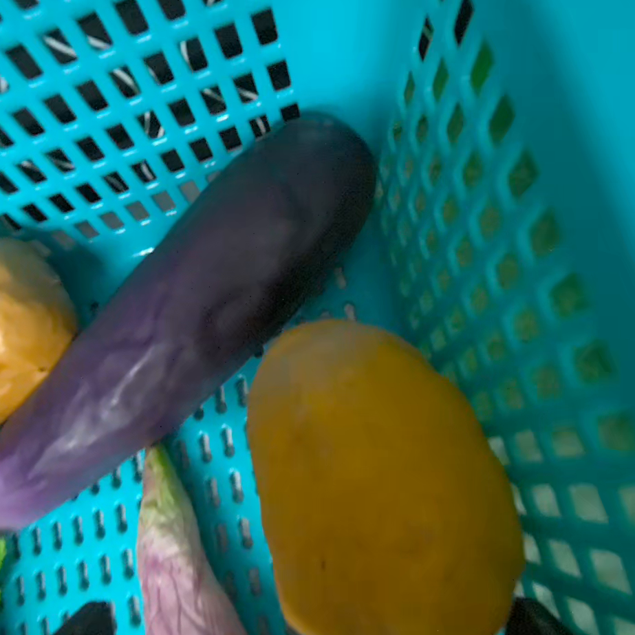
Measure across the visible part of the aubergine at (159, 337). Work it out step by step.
Real size ≈ 4.2 cm
Edge pixels: (113, 296), (216, 387)
Size in the image = √((216 - 113)² + (387 - 296)²) = 137 px
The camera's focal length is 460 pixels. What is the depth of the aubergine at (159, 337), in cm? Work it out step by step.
Depth = focal length · real size / size in the image = 460 · 4.2 / 137 = 14.1 cm
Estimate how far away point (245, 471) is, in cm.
16.7
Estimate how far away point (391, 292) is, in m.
0.167
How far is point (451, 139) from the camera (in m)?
0.103
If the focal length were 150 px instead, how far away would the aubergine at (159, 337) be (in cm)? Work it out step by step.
Depth = focal length · real size / size in the image = 150 · 4.2 / 137 = 4.6 cm
